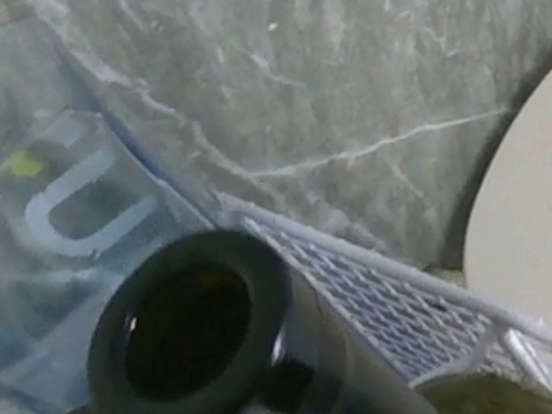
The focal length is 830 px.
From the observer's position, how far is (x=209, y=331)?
0.352 feet

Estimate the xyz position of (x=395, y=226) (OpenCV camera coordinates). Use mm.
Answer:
(53, 9, 363)

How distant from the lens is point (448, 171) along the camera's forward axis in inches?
14.93

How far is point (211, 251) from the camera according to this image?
0.10 m

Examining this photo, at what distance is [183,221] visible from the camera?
7.33 inches

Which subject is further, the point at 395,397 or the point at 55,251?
the point at 55,251

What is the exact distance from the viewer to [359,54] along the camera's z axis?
1.048 feet

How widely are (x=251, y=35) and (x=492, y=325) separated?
137mm

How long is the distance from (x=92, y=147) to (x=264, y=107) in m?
0.13

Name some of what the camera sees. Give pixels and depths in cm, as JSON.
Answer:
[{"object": "wine rack", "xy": [401, 301], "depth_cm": 21.2}, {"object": "wine bottle", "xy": [298, 399], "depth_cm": 9.6}]

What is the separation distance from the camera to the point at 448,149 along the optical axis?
37.4 centimetres

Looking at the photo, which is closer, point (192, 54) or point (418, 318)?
point (418, 318)

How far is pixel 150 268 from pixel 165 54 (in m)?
0.16

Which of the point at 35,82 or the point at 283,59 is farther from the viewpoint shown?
the point at 283,59

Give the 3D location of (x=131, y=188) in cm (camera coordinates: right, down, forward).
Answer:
(-2.8, -0.3, 17.6)

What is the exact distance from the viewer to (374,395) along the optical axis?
108 millimetres

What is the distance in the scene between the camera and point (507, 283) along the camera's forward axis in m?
0.34

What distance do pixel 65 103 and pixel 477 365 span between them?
0.367 feet
